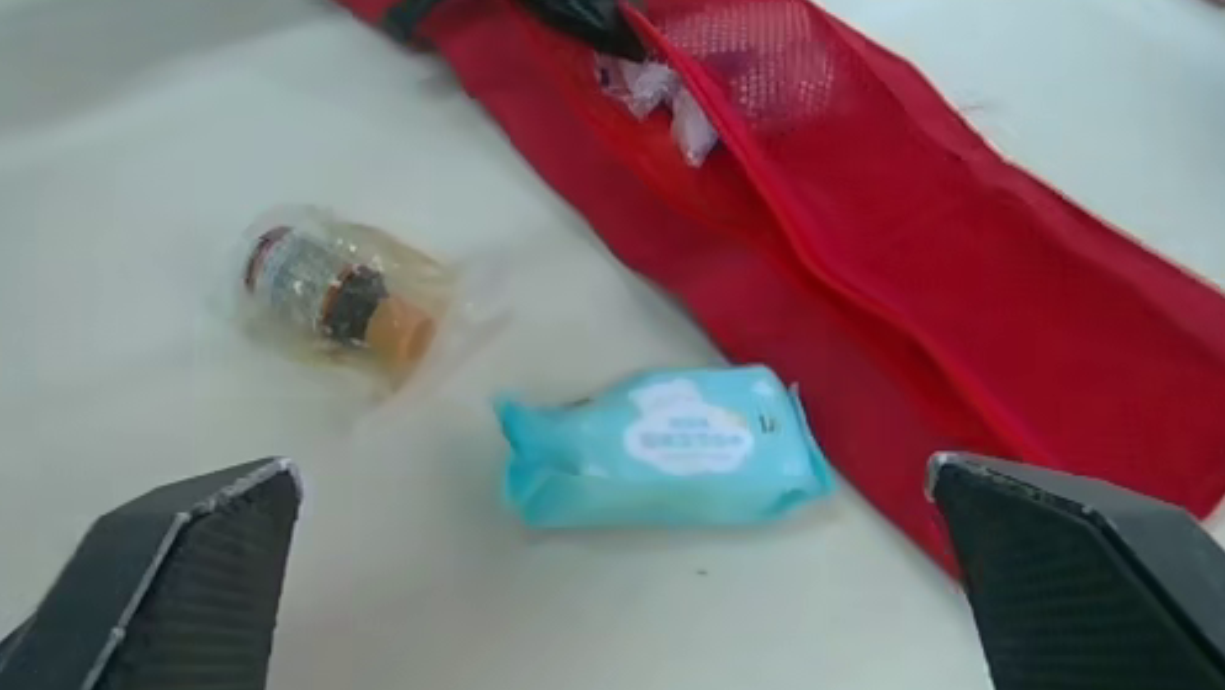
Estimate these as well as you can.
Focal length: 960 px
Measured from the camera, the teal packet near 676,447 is 28 cm away.
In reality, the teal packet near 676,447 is 5 cm wide.
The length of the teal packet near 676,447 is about 9 cm.
